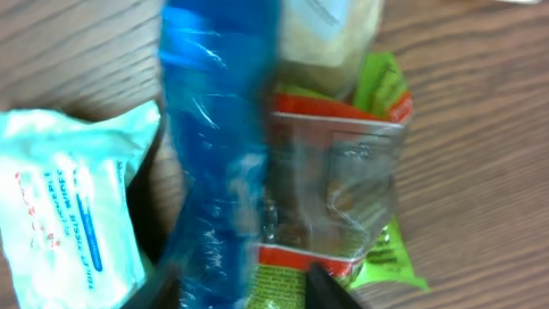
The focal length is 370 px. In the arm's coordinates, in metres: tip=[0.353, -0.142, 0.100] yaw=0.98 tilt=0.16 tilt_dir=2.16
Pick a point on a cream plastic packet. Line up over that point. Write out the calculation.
Cream plastic packet: at (59, 161)
Where the gripper would land: (229, 154)
Error right in the image: about -0.077 m
Error up in the image: about 0.006 m
Image right, in the arm's axes = (cos(yaw), sin(yaw)) = (cos(0.98), sin(0.98)) = (0.557, 0.830)
Image up, in the arm's axes = (-sin(yaw), cos(yaw)) = (-0.830, 0.557)
Move = error right * image right + error up * image up = -0.077 * (0.557, 0.830) + 0.006 * (-0.830, 0.557) = (-0.048, -0.061) m
New position = tip + move = (0.353, -0.142) + (-0.048, -0.061) = (0.305, -0.203) m
Length of the move = sqrt((-0.048)^2 + (-0.061)^2) = 0.078 m
Lined up before moving (within 0.02 m)? 0.078 >= 0.02, so no
